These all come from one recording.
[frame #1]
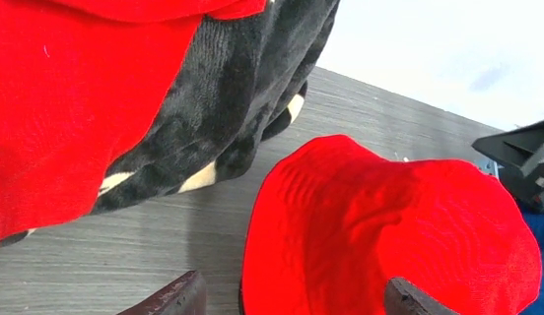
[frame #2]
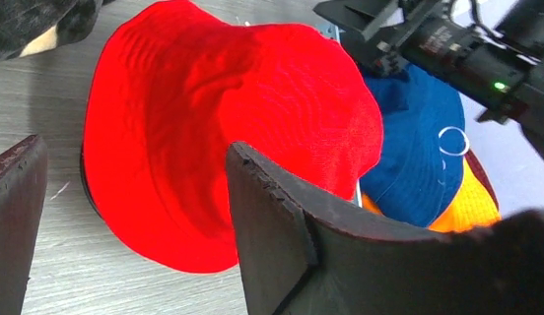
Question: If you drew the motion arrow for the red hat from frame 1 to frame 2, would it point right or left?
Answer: left

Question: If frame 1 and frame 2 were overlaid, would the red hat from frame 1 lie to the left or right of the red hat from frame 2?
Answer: right

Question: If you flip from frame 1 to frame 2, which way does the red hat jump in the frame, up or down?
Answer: up

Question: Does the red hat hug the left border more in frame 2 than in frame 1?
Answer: yes

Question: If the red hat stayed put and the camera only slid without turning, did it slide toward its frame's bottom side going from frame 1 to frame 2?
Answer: yes

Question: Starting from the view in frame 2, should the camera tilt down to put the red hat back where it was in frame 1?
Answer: no

